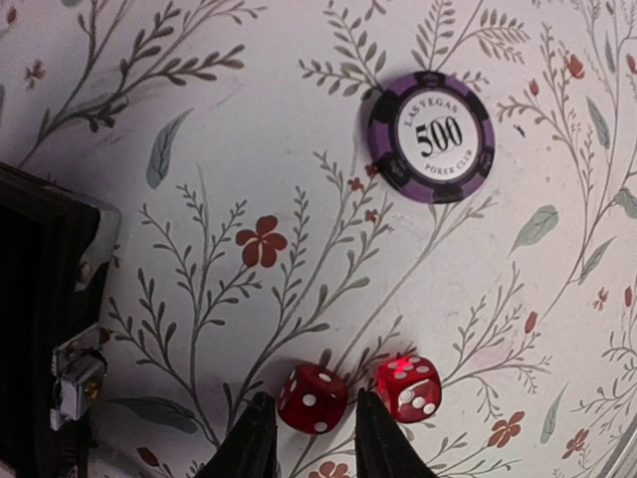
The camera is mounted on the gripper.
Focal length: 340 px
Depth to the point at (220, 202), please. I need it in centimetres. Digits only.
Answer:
9.2
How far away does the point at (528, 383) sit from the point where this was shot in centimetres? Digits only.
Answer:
10.8
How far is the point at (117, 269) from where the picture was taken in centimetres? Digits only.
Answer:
9.0
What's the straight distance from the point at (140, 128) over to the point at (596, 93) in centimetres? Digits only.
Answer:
17.7
